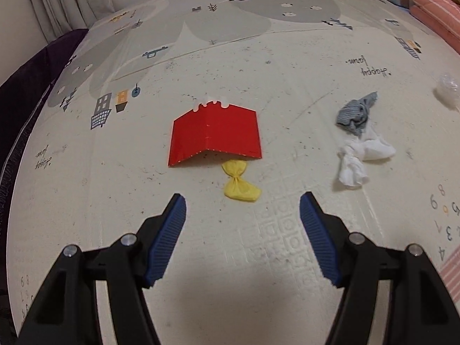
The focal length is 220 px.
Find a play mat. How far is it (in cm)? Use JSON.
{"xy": [276, 266], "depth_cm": 22.5}
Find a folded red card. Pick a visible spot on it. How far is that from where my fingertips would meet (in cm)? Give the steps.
Where the fingertips would meet: at (241, 198), depth ≈ 13.1 cm
Folded red card: at (215, 136), depth ≈ 29.0 cm
Forward = object depth - fingertip depth = 29.0 - 13.1 = 15.9 cm
Right of the fingertips ≈ -3.6 cm
Down from the fingertips ≈ -4.3 cm
Distance = sqrt(forward^2 + right^2 + down^2) = sqrt(15.9^2 + (-3.6)^2 + (-4.3)^2) = 16.9 cm
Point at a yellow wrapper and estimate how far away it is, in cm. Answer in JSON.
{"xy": [241, 183], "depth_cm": 28.3}
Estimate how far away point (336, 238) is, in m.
0.076
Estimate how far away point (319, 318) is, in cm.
17.9
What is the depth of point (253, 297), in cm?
20.6
